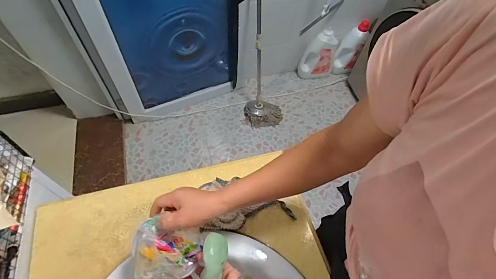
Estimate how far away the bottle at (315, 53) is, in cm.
178.1
